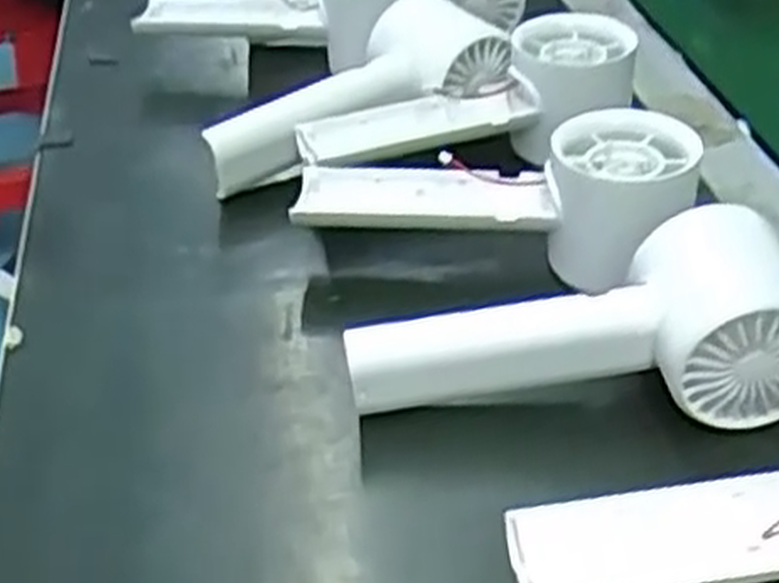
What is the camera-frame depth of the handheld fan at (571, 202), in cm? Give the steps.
Edge pixels: (298, 223), (702, 142)
Real span across the line of sight ≈ 16.6 cm
Span in the image = √((702 − 298)² + (223 − 142)²) = 412 px
Focal length ≈ 1130 px
Depth = focal length × real span ÷ span in the image = 1130 × 16.6 ÷ 412 = 45.5 cm
